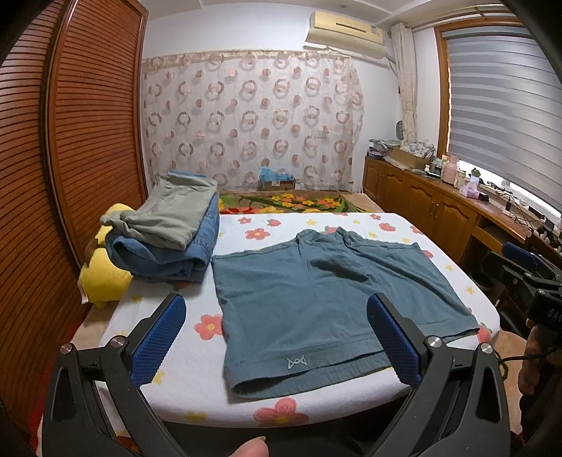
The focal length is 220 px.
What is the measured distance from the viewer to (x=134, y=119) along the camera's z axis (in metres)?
0.90

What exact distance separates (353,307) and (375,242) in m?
0.22

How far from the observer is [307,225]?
0.53 m

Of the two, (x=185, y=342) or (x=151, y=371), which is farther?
(x=185, y=342)

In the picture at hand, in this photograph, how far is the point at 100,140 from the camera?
64.7 cm

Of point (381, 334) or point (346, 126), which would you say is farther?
point (346, 126)

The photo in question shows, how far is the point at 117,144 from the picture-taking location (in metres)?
0.80

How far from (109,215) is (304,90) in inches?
86.33

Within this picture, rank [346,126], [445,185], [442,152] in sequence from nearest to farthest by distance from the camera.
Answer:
[445,185]
[442,152]
[346,126]

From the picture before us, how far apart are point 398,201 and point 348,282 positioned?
6.059 ft

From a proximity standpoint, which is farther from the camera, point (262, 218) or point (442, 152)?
point (442, 152)

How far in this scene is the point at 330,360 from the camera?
0.712 ft

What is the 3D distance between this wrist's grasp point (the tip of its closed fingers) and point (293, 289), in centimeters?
20.1

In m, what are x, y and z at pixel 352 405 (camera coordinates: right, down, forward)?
(0.084, 0.183, 0.171)

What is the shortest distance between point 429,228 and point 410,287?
59.14 inches

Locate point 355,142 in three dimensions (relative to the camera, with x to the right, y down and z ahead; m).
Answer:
(0.896, -1.036, 2.146)

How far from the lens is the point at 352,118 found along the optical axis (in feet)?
6.60

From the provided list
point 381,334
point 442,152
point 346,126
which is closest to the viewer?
point 381,334

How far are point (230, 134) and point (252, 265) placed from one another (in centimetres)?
195.3

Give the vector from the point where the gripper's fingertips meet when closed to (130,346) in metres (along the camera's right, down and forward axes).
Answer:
(-0.053, 0.006, -0.071)

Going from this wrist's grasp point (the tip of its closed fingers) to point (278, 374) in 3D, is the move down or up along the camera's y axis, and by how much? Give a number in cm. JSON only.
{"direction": "down", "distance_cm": 11.2}

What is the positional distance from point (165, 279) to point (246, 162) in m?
1.99

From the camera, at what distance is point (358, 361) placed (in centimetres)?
21.5

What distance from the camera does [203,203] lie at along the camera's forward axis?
380 millimetres

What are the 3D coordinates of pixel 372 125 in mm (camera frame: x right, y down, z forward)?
(1111, -1249, 2064)

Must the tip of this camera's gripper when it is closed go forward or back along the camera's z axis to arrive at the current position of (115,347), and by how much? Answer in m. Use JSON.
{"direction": "back", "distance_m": 0.075}

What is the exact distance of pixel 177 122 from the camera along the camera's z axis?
1.81 metres
